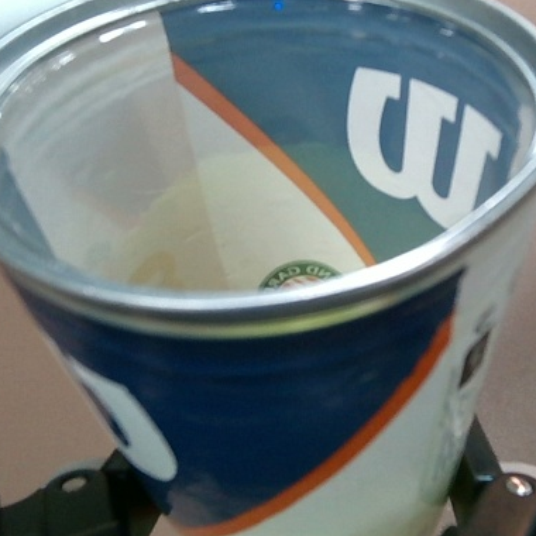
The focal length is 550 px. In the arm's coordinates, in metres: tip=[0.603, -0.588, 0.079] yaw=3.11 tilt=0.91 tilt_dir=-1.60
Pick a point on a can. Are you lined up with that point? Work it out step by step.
Can: pixel (315, 401)
Going straight down, the gripper lands at: (323, 532)
Offset right in the picture ≈ 0.007 m
Offset up in the picture ≈ -0.038 m (as if seen from straight overhead; perspective puts the point's pixel above the landing spot)
Picture right, in the arm's axes = (cos(yaw), sin(yaw)) = (cos(3.11), sin(3.11)) = (-1.000, 0.032)
Picture up, in the arm's axes = (-sin(yaw), cos(yaw)) = (-0.032, -1.000)
Move = offset right × picture right + offset up × picture up = 0.007 × (-1.000, 0.032) + (-0.038) × (-0.032, -1.000) = (-0.006, 0.038) m
New position = tip + move = (0.603, -0.588) + (-0.006, 0.038) = (0.597, -0.550) m
Length of the move = √((-0.006)² + 0.038²) = 0.038 m
Lined up (within 0.02 m)? 0.038 ≥ 0.02, so no
